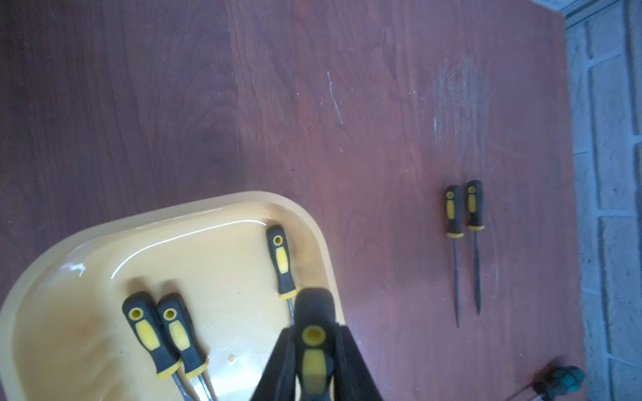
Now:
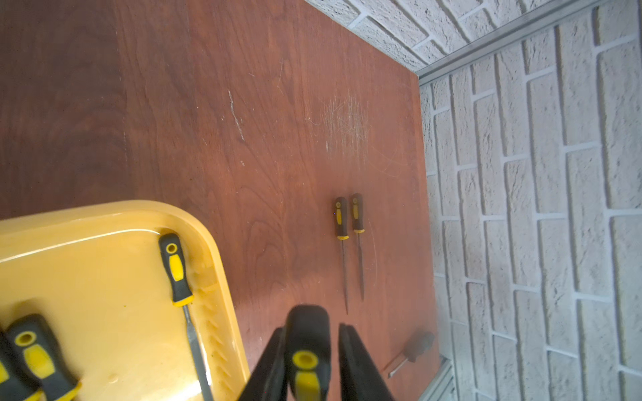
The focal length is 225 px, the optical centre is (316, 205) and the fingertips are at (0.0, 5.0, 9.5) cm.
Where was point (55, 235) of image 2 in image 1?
[188, 224]
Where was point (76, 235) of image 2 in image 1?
[202, 225]
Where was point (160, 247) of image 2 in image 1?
[268, 239]
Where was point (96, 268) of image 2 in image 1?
[217, 255]
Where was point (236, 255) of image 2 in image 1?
[336, 250]
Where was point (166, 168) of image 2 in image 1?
[271, 160]
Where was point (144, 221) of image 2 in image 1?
[255, 212]
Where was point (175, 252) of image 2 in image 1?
[281, 245]
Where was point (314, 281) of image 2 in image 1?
[418, 285]
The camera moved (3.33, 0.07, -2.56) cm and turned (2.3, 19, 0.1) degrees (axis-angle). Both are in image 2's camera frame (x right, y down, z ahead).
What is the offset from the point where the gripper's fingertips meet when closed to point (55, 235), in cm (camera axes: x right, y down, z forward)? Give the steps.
In image 1: (188, 224)
Lens distortion: small
Without the rotation = (188, 224) rotated by (-2.3, -19, -0.1) degrees = (59, 241)
Parallax in y = 241 - 235 = 6 px, too small to triangulate
Depth by eye ≈ 15.7 cm
Right of the camera ≈ -18.4 cm
Down from the camera ≈ 1.9 cm
Offset = (right, down, depth) - fingertips = (-18.4, 1.9, 15.7) - (0.0, 5.0, 9.5) = (-18.4, -3.1, 6.2) cm
Is that point where the fingertips would close? no
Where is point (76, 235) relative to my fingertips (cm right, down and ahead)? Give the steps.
In image 1: (202, 225)
Lens distortion: small
Without the rotation = (202, 225) rotated by (-2.3, -19, -0.1) degrees = (83, 242)
Parallax in x = 83 - 76 = 7 px, too small to triangulate
Depth by eye ≈ 16.7 cm
Right of the camera ≈ -17.9 cm
Down from the camera ≈ 2.1 cm
Offset = (right, down, depth) - fingertips = (-17.9, 2.1, 16.7) - (0.0, 5.0, 9.5) = (-17.9, -2.9, 7.2) cm
Is that point where the fingertips would close? no
